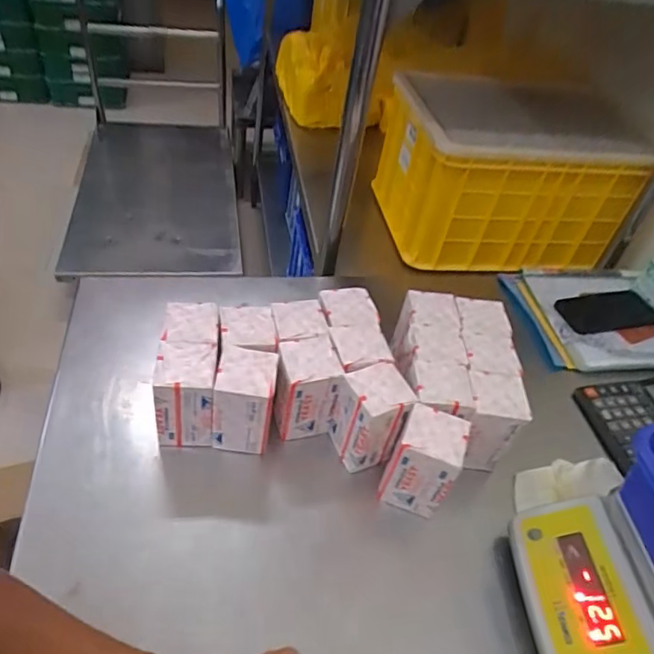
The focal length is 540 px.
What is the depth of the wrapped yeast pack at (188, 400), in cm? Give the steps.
Edges: (186, 342), (180, 446)
True size ≈ 12.5 cm
Size in pixels = √((186 − 180)² + (446 − 342)²) = 104 px
Distance = focal length × true size ÷ size in pixels = 540 × 12.5 ÷ 104 = 64.9 cm
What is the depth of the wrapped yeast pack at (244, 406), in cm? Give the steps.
Edges: (250, 349), (235, 452)
True size ≈ 12.5 cm
Size in pixels = √((250 − 235)² + (452 − 349)²) = 104 px
Distance = focal length × true size ÷ size in pixels = 540 × 12.5 ÷ 104 = 64.9 cm
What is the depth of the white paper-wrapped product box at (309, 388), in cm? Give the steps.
Edges: (313, 337), (305, 438)
True size ≈ 12.5 cm
Size in pixels = √((313 − 305)² + (438 − 337)²) = 101 px
Distance = focal length × true size ÷ size in pixels = 540 × 12.5 ÷ 101 = 66.8 cm
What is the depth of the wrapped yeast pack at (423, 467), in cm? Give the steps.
Edges: (448, 413), (404, 510)
True size ≈ 12.2 cm
Size in pixels = √((448 − 404)² + (510 − 413)²) = 107 px
Distance = focal length × true size ÷ size in pixels = 540 × 12.2 ÷ 107 = 61.6 cm
